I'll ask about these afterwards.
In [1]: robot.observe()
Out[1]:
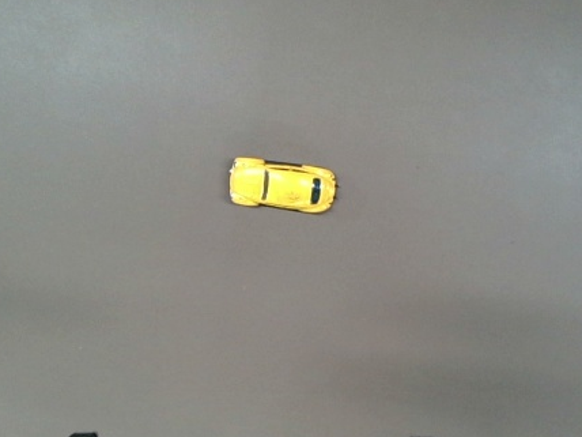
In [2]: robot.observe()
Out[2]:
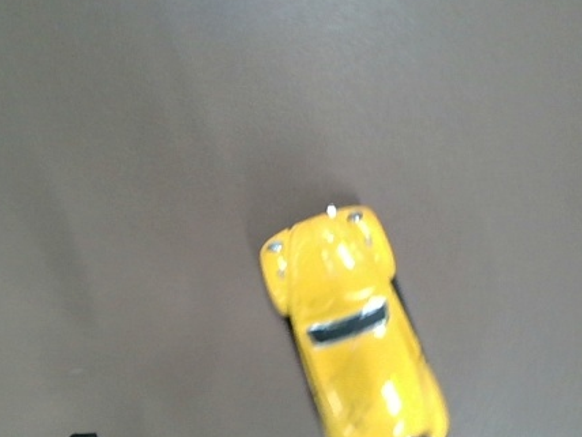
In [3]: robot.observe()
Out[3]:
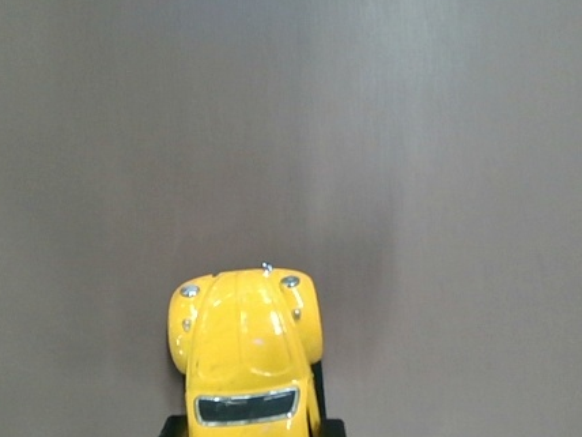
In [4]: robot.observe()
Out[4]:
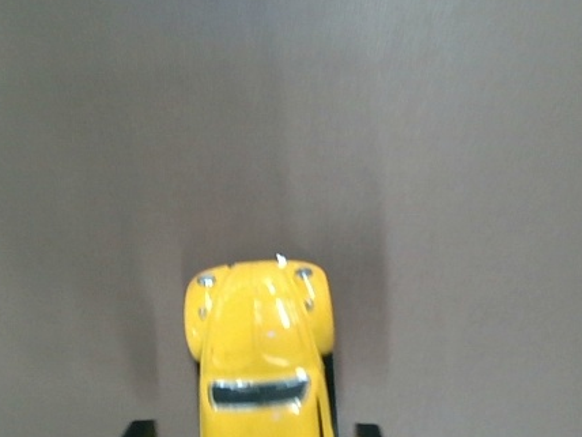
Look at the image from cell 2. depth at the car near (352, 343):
17.8 centimetres
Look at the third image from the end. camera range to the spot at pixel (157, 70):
20.8 centimetres
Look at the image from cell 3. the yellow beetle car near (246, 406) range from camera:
14.2 centimetres
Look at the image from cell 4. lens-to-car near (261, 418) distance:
13.9 centimetres
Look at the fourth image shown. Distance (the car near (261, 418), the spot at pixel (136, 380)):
6.8 centimetres
